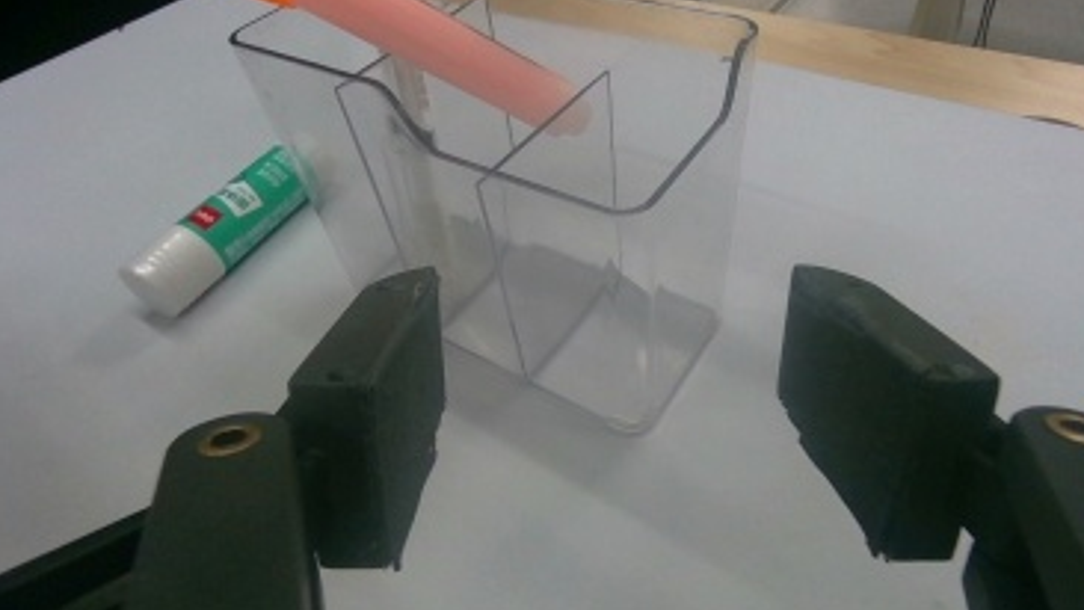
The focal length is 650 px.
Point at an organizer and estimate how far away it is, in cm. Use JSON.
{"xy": [567, 223], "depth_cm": 14.1}
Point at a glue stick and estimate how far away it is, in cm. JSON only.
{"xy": [238, 214], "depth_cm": 25.6}
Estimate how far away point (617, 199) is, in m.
0.21
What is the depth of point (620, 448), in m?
0.19
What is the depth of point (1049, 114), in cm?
31.8
